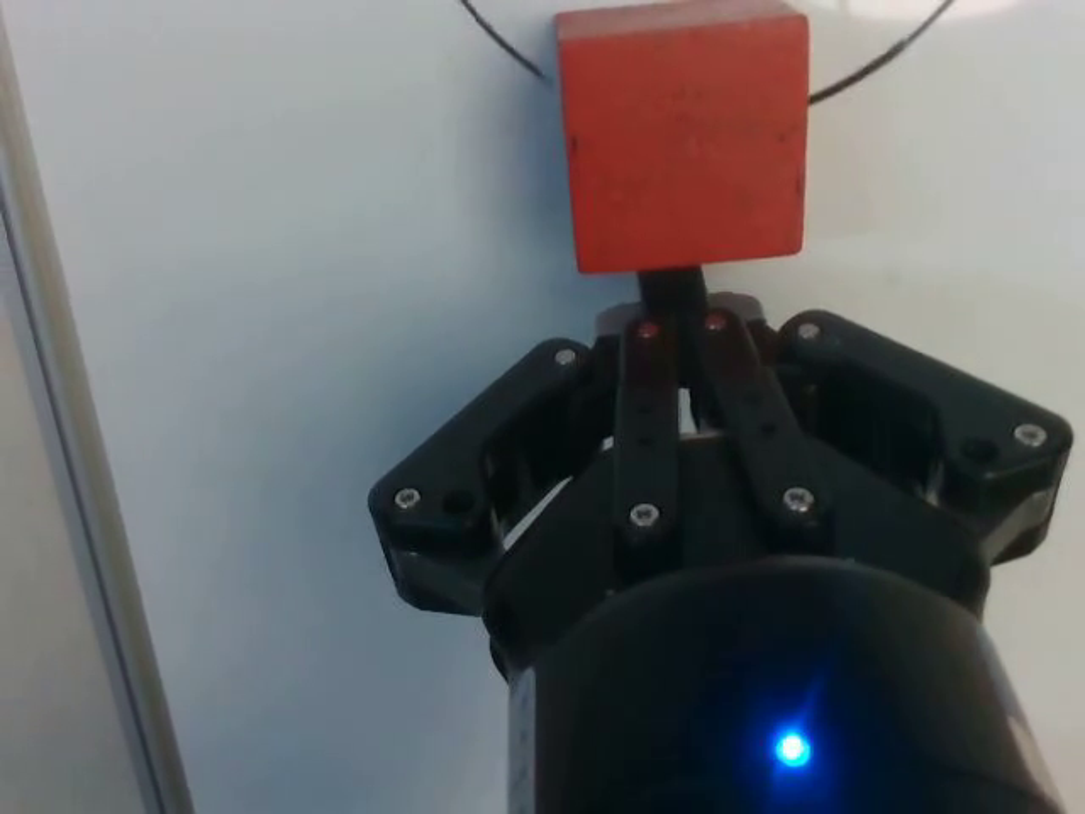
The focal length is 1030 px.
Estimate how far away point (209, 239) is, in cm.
27.4
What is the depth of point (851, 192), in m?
0.267
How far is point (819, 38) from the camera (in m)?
0.249
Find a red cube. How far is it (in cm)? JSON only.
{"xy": [684, 94], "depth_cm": 19.0}
